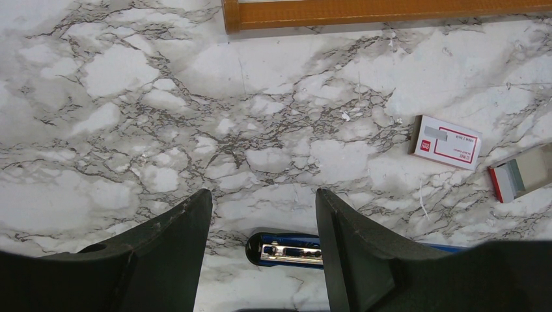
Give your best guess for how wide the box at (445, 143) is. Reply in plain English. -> The box at (445, 143) is roughly 3.9 cm across.
